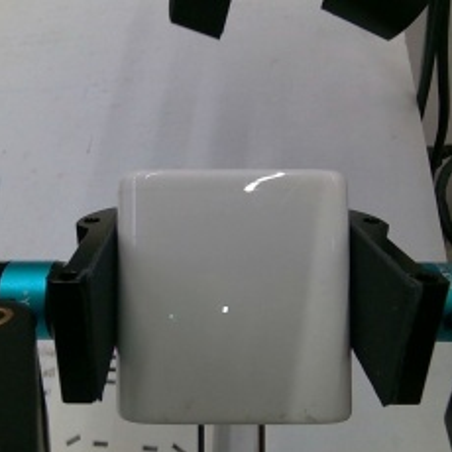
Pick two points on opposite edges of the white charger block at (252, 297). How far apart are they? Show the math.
True size ≈ 4.0 cm
Opposite edges: (120, 297), (346, 297)
Size in pixels = 346 - 120 = 226 px
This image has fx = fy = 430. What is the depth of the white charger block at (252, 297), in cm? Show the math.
Distance = focal length · true size / size in pixels = 430 · 4.0 / 226 = 7.6 cm
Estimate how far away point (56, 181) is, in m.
0.309
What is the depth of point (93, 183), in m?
0.305
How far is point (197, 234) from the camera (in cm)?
7.6
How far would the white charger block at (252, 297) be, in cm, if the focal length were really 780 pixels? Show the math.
Distance = focal length · true size / size in pixels = 780 · 4.0 / 226 = 13.8 cm
